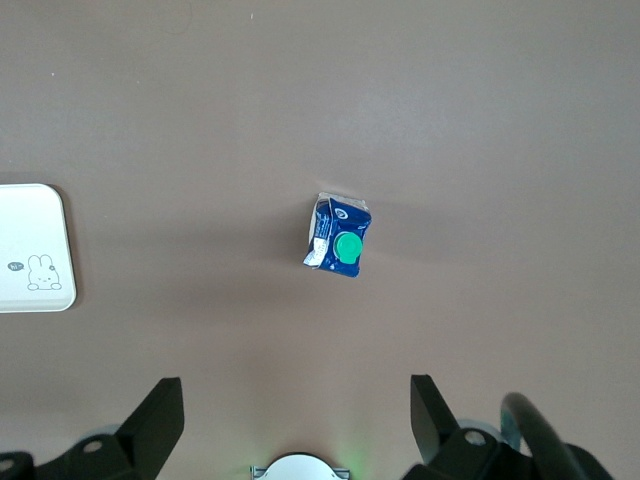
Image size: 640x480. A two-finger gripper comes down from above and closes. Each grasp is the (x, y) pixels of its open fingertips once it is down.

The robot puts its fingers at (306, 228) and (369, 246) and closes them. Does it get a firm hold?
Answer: Yes

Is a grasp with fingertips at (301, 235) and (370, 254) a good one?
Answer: Yes

